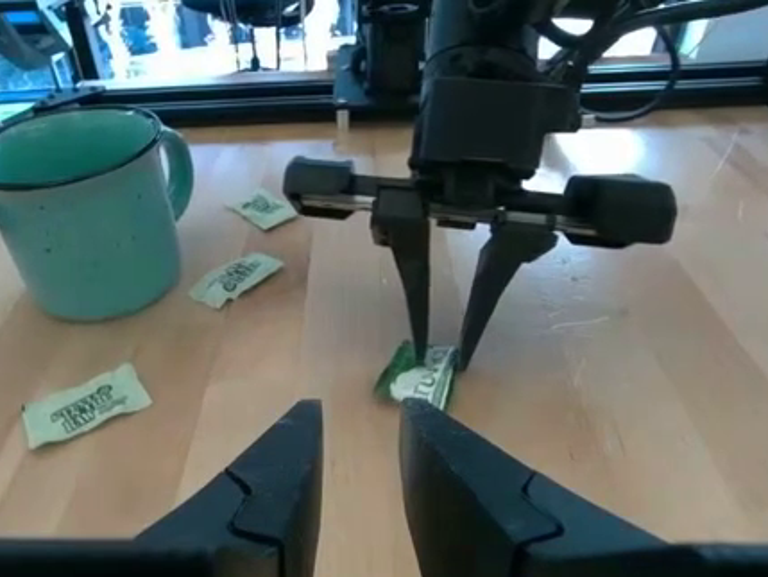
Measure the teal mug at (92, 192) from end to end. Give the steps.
Actual size ~ 12.9 cm
Edges: (47, 112), (153, 300)
Size in pixels = sqrt((153 - 47)**2 + (300 - 112)**2) = 216 px
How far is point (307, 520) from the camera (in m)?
0.063
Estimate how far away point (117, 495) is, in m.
0.252
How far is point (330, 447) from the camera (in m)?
0.084
